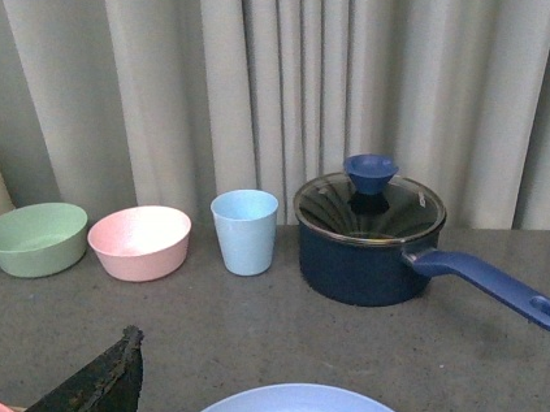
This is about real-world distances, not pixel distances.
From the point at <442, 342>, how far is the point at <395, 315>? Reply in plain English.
Straight-line distance, the point at <442, 342> to the point at <395, 315>: 2.3 inches.

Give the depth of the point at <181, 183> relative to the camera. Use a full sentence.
The depth of the point at <181, 183> is 27.9 inches.

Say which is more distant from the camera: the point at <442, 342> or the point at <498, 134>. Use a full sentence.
Depth comparison of the point at <442, 342> and the point at <498, 134>: the farther is the point at <498, 134>.

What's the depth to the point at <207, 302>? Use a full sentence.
The point at <207, 302> appears at a camera distance of 22.3 inches.

